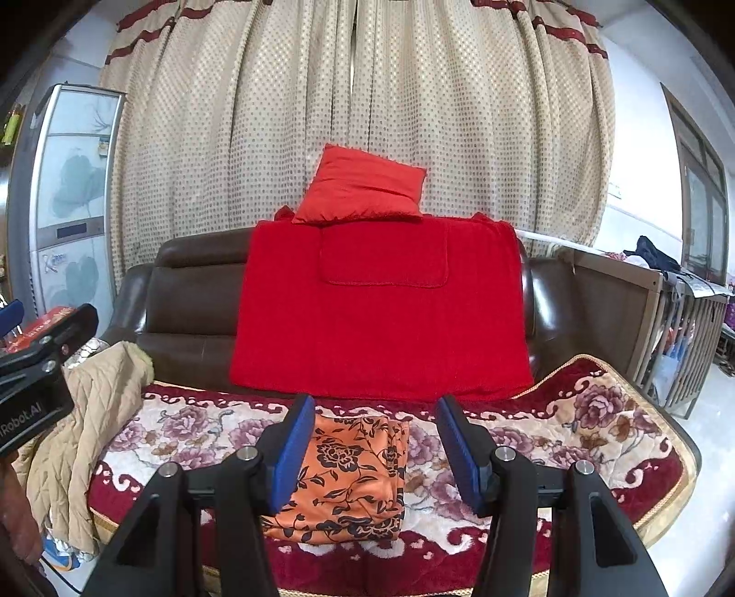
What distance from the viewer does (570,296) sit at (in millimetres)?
757

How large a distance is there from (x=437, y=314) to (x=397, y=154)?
23.80 inches

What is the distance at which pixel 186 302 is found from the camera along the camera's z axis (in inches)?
27.95

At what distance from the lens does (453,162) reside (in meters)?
0.843

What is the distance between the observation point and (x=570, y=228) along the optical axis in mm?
922

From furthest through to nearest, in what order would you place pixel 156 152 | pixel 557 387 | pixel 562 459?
1. pixel 156 152
2. pixel 557 387
3. pixel 562 459

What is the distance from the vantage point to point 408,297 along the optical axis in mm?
688

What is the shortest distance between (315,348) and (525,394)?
1.774ft

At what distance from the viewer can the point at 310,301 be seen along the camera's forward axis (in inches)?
27.57

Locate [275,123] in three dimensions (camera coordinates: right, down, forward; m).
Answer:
(-0.328, -0.672, 0.766)

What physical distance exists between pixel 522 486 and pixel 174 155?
1.242 metres

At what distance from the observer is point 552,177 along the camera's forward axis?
782mm

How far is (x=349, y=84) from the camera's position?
737 mm

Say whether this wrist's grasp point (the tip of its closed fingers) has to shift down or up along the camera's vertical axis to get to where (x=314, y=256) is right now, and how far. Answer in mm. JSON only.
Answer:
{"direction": "up", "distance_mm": 196}

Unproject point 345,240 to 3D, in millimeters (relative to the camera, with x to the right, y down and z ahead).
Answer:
(-66, -201, 729)

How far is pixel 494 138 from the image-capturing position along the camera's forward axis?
0.761 m

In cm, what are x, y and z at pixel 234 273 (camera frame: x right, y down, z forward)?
(-38.4, -11.9, 72.2)

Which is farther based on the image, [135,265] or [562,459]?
[135,265]

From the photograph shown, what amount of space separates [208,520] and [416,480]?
33.1 cm

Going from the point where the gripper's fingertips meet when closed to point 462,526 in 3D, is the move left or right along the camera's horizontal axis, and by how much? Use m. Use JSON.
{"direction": "right", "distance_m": 0.130}

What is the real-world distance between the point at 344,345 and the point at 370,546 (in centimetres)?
46.8

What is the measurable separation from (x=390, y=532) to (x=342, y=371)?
42.3 centimetres

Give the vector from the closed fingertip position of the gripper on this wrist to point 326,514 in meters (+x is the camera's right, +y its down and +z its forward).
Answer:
(-0.052, 0.199, 0.138)

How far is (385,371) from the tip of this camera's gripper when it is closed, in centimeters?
53.1

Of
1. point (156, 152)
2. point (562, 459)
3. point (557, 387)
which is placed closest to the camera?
point (562, 459)

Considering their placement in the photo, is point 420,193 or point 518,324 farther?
point 420,193
